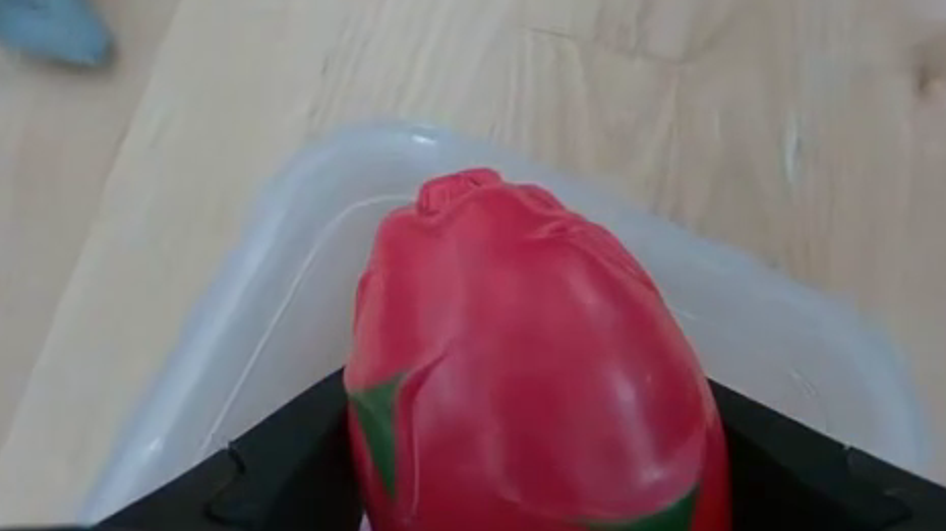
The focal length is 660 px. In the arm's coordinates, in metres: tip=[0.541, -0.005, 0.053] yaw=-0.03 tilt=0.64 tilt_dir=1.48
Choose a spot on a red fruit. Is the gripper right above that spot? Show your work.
Red fruit: at (529, 444)
Spot straight below the gripper: (521, 399)
Offset right in the picture ≈ -0.004 m
Offset up in the picture ≈ -0.010 m
Picture right, in the arm's axes = (cos(yaw), sin(yaw)) = (cos(-0.03), sin(-0.03)) = (1.000, -0.030)
Picture up, in the arm's axes = (-sin(yaw), cos(yaw)) = (0.030, 1.000)
Move = offset right · picture right + offset up · picture up = -0.004 · (1.000, -0.030) + (-0.010) · (0.030, 1.000) = (-0.004, -0.010) m
Goal = tip + move = (0.541, -0.005) + (-0.004, -0.010) = (0.537, -0.015) m
Distance to move = √((-0.004)² + (-0.010)²) = 0.011 m
Lined up (within 0.02 m)? 0.011 < 0.02, so yes
